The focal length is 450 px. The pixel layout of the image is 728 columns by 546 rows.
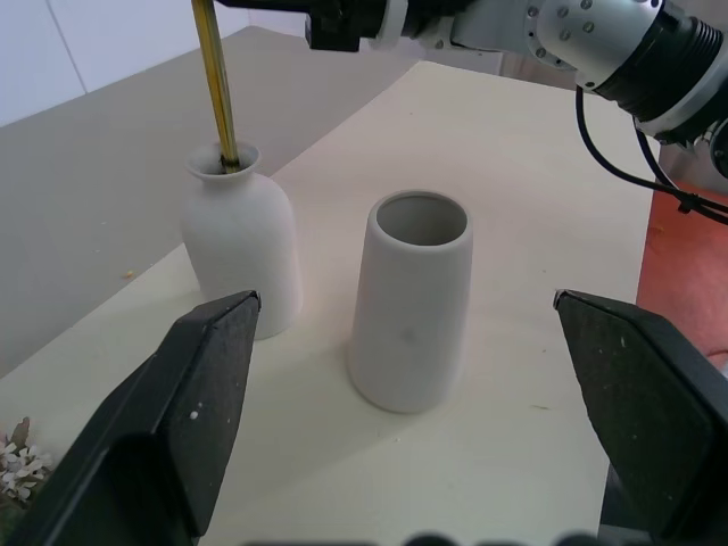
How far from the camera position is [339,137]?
23.09 inches

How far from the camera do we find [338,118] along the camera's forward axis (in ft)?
2.05

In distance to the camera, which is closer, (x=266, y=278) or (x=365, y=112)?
(x=266, y=278)

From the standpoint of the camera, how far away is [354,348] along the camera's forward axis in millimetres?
294

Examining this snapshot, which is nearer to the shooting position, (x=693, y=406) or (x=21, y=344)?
(x=693, y=406)

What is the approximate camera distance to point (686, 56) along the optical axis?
23.7 cm

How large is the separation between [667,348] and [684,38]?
9.73 inches

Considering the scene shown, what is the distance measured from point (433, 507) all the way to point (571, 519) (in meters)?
0.08

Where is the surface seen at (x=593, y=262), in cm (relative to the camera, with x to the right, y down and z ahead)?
(21.1, -1.2, 41.1)

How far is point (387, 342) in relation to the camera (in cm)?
26.2

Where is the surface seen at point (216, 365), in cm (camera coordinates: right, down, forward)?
(-2.5, 1.5, 7.5)

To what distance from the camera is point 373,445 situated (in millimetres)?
287

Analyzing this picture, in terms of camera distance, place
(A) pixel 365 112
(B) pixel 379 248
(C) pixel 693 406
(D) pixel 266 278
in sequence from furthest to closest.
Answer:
(A) pixel 365 112 → (D) pixel 266 278 → (B) pixel 379 248 → (C) pixel 693 406

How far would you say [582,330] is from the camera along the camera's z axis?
92mm

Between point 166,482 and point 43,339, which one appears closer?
point 166,482

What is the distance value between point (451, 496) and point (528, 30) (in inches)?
10.62

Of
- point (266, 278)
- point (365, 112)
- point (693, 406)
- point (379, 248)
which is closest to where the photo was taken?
point (693, 406)

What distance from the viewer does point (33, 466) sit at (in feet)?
0.79

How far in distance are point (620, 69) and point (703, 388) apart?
24.6 cm

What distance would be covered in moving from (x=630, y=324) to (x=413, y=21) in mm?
224

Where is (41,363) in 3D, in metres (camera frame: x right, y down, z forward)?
(-0.239, 0.066, 0.330)

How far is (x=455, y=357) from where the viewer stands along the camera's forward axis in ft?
0.92

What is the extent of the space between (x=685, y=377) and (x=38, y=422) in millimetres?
360
